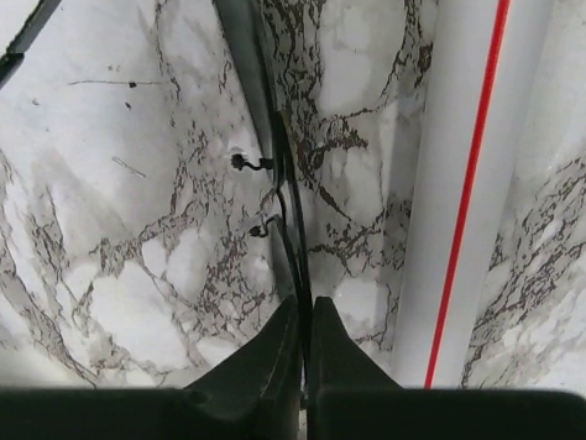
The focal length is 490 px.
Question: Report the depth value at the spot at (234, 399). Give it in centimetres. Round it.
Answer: 7 cm, roughly.

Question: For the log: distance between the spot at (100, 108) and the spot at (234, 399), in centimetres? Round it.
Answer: They're about 12 cm apart.

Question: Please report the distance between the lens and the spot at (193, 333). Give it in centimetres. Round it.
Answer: Depth: 21 cm.

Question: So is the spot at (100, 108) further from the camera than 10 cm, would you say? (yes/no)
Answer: Yes.

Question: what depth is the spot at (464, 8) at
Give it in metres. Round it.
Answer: It's about 0.10 m away.

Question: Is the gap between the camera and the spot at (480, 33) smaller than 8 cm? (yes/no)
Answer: No.

